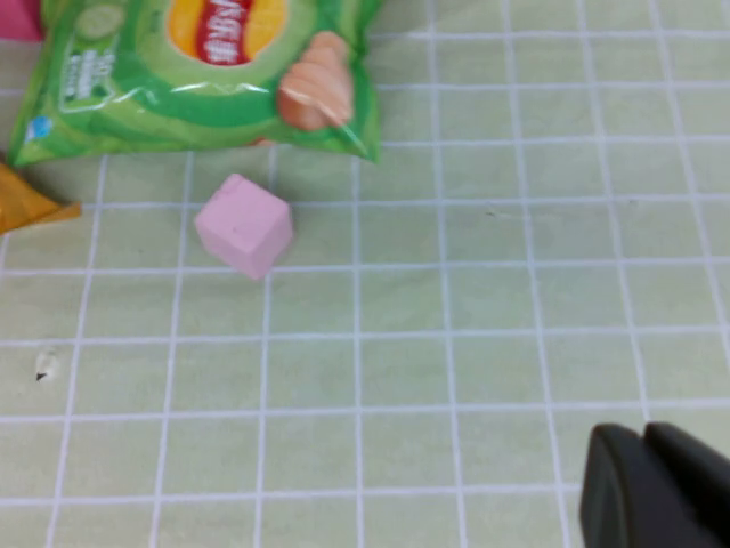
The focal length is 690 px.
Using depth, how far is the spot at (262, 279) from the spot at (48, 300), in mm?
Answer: approx. 114 mm
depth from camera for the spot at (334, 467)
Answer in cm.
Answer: approx. 34.3 cm
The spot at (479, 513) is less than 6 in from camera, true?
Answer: nope
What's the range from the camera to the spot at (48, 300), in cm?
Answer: approx. 37.3 cm
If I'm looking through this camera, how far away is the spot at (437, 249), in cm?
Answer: approx. 38.9 cm
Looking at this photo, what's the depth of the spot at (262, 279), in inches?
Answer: approx. 15.0 in
